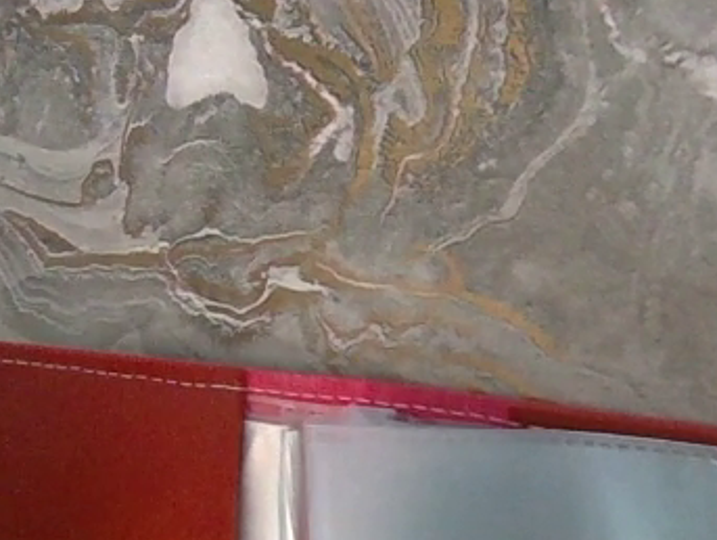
The camera is separated from the spot at pixel <111, 162> by 0.149 m.
Between the spot at pixel <279, 421> and the spot at pixel <577, 281>, the one that comes first in depth is the spot at pixel <577, 281>.
Comparing the spot at pixel <88, 199> with the spot at pixel <285, 218>, the nearer to the camera is the spot at pixel <285, 218>.
The z-distance from the camera to the spot at pixel <626, 78> is 0.095 m.
The spot at pixel <279, 421> and the spot at pixel <626, 78> are 0.068 m apart.
The 3D distance between the spot at pixel <88, 199> and the spot at pixel <490, 417> comes to 0.086 m.
The depth of the spot at pixel <490, 417> is 0.105 m.
As the crow flies, the spot at pixel <577, 281> to the spot at pixel <285, 218> is 0.048 m.
